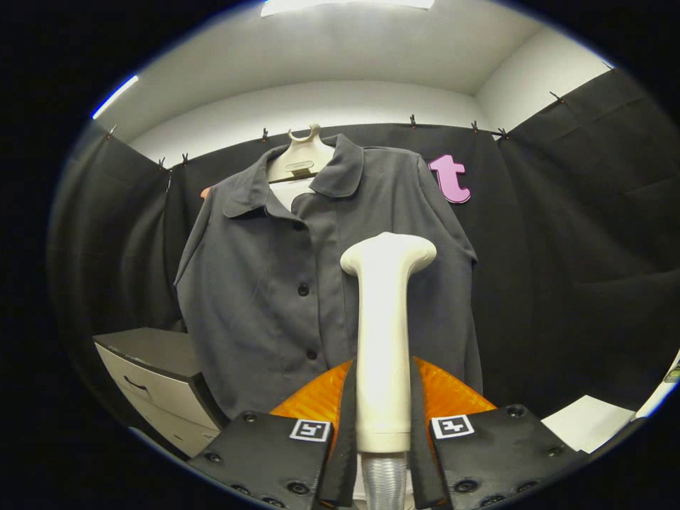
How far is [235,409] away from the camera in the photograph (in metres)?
0.25

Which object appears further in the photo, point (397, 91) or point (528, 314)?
point (397, 91)

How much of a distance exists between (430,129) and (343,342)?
1.24 m

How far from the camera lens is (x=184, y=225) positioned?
105.4 cm

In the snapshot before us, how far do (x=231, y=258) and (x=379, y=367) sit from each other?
27.2 centimetres

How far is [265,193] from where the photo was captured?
12.25 inches

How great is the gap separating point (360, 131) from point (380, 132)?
0.343ft

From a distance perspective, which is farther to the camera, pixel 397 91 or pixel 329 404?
pixel 397 91

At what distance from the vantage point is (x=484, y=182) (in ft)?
2.98

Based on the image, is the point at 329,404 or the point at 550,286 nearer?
the point at 329,404

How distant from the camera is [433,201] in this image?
0.917ft

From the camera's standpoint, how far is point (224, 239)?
315 mm

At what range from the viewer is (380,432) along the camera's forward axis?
0.231 feet

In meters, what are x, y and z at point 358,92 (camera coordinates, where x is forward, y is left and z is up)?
(1.339, -0.058, 1.414)

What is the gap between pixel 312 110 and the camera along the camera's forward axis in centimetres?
127.4

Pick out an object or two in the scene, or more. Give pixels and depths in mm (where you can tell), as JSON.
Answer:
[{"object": "garment steamer", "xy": [383, 333], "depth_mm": 122}, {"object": "pale hanger", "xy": [301, 159]}, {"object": "ribbed hose", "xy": [383, 481]}, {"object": "grey shirt", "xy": [319, 284], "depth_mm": 281}]

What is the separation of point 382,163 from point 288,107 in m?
1.49

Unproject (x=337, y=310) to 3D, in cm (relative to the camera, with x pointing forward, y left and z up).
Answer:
(27.1, 0.4, -7.6)
